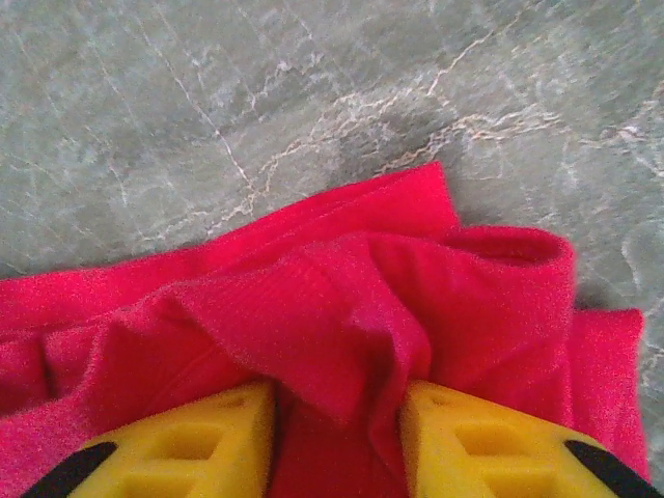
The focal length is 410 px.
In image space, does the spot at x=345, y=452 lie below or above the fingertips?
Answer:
below
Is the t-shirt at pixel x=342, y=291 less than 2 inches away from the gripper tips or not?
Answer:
yes
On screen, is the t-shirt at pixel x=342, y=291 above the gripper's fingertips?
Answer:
yes
